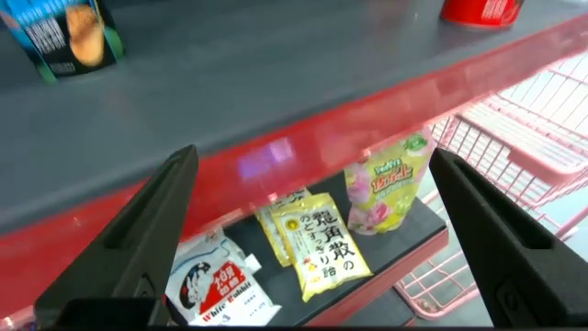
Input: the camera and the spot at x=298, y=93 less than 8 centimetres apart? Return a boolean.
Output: false
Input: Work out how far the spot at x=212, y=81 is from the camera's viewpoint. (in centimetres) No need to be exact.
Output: I'd say 22 centimetres.
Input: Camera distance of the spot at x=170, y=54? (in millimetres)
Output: Its depth is about 259 millimetres.
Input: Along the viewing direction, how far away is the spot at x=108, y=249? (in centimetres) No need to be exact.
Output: Its depth is about 8 centimetres.
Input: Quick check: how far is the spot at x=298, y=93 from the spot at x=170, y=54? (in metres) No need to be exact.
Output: Best guess: 0.13 metres.
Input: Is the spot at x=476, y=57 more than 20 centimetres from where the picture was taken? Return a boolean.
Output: true
